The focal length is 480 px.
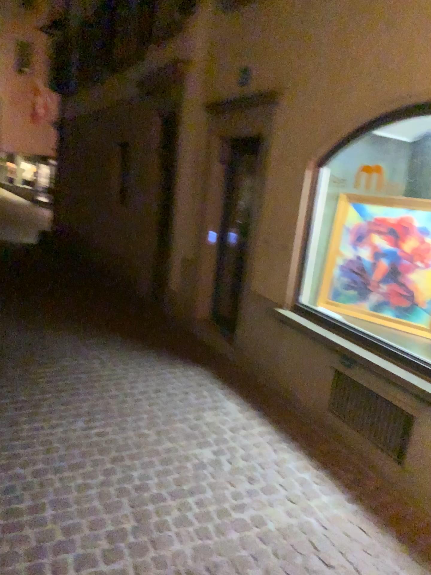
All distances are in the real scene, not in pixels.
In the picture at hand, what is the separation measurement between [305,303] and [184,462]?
1.56 meters

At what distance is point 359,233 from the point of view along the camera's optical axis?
3.65 meters

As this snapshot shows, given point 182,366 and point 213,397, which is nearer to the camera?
point 213,397

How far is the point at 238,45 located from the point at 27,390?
12.0 feet

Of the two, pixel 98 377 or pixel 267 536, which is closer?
pixel 267 536

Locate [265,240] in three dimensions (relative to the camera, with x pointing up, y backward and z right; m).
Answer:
(0.36, -4.19, 0.44)

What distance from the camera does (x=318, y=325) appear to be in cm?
343

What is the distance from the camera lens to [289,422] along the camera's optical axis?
3.38 metres

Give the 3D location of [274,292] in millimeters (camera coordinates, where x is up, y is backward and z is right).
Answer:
(-90, -4008, 493)

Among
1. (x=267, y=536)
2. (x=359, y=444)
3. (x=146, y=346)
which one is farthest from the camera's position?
(x=146, y=346)

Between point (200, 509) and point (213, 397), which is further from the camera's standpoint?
point (213, 397)

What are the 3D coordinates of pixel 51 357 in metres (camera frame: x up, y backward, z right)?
(-0.69, -4.39, -1.49)

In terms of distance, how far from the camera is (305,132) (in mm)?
3598

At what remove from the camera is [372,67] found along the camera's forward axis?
2990mm

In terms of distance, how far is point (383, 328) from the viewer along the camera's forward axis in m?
3.31

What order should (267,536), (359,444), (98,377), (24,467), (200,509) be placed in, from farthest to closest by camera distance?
(98,377) > (359,444) > (24,467) > (200,509) > (267,536)

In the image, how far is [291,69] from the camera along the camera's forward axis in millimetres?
3783

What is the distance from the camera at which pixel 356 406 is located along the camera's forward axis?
308 cm

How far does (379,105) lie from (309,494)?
229 cm

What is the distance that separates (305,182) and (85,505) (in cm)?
256

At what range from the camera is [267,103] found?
4.07 m

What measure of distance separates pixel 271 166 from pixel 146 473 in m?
2.60

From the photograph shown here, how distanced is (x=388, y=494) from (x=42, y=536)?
5.90 ft
